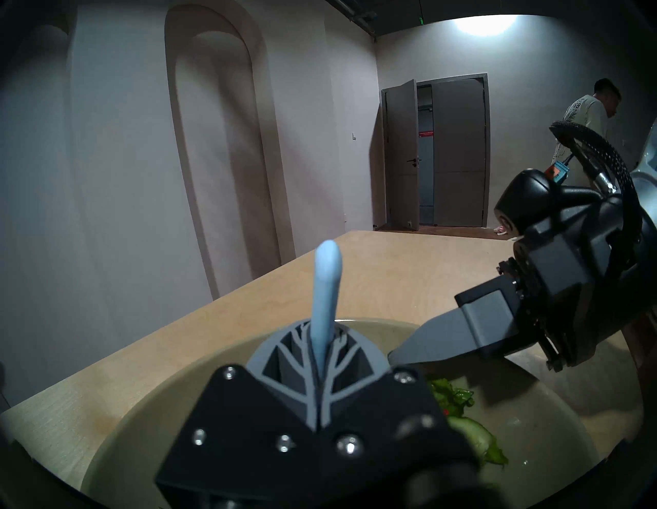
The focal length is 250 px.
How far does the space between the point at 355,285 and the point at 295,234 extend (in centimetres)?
162.7

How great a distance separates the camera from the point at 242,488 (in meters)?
0.040

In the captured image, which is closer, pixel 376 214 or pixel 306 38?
pixel 306 38

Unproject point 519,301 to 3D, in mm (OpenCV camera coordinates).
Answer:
(104, 26, 119)

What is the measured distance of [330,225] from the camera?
8.015 feet

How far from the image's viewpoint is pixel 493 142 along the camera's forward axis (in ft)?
10.271

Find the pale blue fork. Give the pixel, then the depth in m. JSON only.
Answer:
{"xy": [325, 283], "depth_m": 0.089}

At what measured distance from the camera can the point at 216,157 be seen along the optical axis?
1601mm

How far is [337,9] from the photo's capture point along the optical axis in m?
2.651

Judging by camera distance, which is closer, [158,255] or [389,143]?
[158,255]

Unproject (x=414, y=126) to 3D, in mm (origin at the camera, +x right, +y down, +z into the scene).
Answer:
(1335, -1814, 3427)

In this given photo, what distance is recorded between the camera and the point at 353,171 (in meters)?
3.274

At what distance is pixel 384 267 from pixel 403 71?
419.7cm

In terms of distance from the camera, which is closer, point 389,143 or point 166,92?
point 166,92

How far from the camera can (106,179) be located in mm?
952

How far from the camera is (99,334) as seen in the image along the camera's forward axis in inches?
41.41

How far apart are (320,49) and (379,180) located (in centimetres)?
223.1

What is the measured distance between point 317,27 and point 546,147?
10.429 ft
